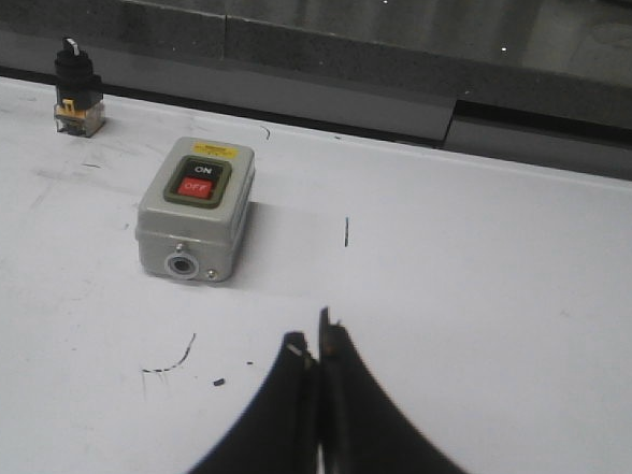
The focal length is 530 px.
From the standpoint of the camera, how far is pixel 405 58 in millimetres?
473

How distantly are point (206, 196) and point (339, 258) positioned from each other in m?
0.11

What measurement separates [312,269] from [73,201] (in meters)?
0.18

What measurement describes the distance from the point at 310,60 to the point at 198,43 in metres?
0.10

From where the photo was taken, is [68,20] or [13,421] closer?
[13,421]

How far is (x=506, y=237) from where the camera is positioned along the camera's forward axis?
42.7cm

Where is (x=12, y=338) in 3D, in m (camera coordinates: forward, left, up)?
(0.277, 0.158, -0.053)

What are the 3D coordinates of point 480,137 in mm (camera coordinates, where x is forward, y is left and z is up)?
(530, -164, 100)

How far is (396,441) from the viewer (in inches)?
2.86

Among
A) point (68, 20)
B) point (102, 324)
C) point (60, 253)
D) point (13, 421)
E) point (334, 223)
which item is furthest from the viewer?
point (68, 20)

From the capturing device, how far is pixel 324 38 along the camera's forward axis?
18.45 inches

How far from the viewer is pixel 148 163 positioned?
16.96 inches

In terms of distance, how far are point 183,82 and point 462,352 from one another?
36.4 centimetres

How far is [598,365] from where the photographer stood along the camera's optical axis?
1.077 feet

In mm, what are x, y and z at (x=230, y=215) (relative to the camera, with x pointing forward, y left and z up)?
(312, 51, 13)

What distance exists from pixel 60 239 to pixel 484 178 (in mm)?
362

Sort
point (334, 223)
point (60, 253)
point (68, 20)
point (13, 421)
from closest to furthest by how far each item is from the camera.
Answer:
point (13, 421)
point (60, 253)
point (334, 223)
point (68, 20)

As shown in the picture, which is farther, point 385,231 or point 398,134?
point 398,134

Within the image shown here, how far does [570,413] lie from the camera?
297 mm

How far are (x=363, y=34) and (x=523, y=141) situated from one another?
0.628 feet

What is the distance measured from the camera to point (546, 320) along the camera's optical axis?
353 millimetres

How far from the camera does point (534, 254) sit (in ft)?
1.36

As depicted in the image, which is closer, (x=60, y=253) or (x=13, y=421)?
(x=13, y=421)
